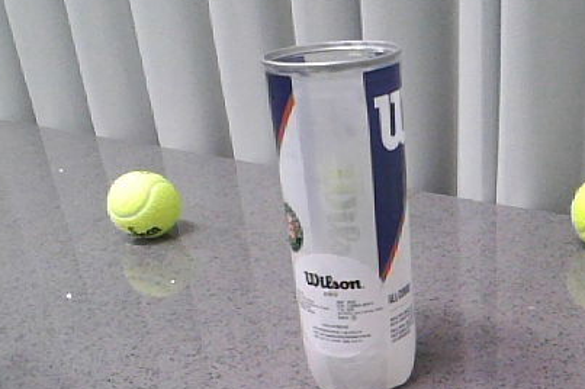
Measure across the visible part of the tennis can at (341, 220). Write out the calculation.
Actual span: about 7.0 cm
Edge pixels: (286, 223), (408, 217)
Span in the image = sqrt((408 - 286)^2 + (223 - 217)^2) = 122 px
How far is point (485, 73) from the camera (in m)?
0.711
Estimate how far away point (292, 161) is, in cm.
38.2
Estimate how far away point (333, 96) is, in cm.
35.9
